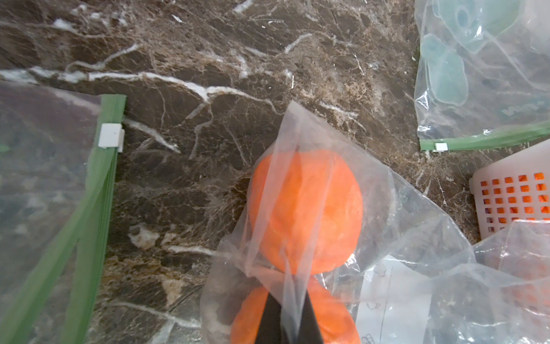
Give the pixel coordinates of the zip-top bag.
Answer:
(405, 228)

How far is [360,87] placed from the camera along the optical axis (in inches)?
9.76

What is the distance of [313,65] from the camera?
22.6 centimetres

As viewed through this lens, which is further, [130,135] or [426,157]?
[426,157]

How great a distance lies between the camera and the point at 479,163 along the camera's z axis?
1.046 feet

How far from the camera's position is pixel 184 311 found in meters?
0.155

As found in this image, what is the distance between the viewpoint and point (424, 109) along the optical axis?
0.278 m

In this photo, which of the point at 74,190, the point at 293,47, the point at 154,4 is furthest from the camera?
the point at 293,47

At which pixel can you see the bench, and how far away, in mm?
(208, 45), 186 mm

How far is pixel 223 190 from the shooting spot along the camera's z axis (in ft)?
0.574

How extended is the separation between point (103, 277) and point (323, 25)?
271 mm

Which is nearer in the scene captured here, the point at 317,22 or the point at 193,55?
the point at 193,55

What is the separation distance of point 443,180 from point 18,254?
378mm

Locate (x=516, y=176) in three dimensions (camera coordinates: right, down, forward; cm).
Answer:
(26.4, 0.4, 24.0)

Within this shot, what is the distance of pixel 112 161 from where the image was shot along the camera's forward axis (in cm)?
15.0

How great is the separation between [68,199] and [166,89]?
0.086m

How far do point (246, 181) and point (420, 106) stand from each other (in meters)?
0.240

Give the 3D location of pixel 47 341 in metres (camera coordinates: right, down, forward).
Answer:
(-0.117, 0.082, 0.130)

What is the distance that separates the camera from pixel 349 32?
0.253 metres
